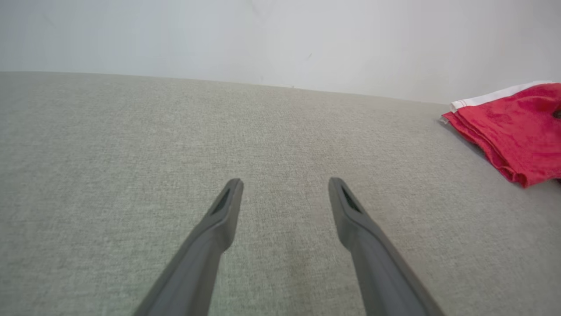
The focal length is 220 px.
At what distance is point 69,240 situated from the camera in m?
0.107

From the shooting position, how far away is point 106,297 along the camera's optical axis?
3.68 inches

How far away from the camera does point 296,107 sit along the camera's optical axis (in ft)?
0.881

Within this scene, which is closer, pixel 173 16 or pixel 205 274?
pixel 205 274

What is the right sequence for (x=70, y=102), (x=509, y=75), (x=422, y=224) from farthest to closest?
1. (x=509, y=75)
2. (x=70, y=102)
3. (x=422, y=224)

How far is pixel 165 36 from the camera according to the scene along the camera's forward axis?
1.543 ft

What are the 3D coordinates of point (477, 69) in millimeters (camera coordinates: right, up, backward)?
(698, 288, -706)

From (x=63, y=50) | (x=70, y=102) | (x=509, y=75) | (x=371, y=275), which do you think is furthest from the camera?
(x=509, y=75)

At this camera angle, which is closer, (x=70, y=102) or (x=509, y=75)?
(x=70, y=102)

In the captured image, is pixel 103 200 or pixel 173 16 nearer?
pixel 103 200

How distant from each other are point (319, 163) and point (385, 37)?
566mm

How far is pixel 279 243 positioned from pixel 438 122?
1.130 ft

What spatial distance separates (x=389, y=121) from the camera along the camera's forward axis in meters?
0.284

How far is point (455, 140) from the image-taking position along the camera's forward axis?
11.20 inches

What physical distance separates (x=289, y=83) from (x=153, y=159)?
502 millimetres

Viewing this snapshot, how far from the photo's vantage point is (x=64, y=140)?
0.527 feet

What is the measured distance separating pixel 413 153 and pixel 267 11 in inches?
17.35

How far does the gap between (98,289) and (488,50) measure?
1.044 metres

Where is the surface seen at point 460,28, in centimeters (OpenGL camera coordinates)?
(53.9, 36.4, -59.4)

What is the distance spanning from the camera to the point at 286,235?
0.131m

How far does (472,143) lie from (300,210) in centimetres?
29.7

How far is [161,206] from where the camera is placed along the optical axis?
131mm

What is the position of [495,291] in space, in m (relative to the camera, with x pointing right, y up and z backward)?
(0.144, -0.091, -0.129)
